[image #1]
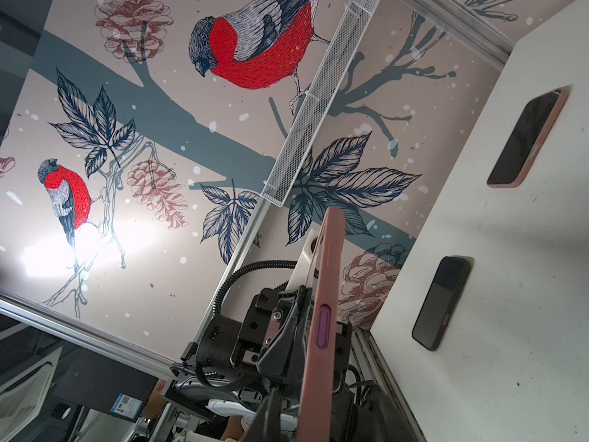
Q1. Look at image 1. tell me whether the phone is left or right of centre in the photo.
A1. right

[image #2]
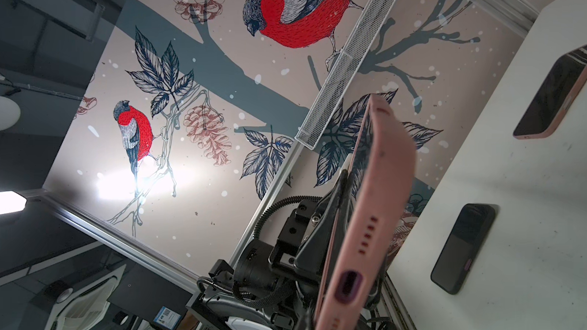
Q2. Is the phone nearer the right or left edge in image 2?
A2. right

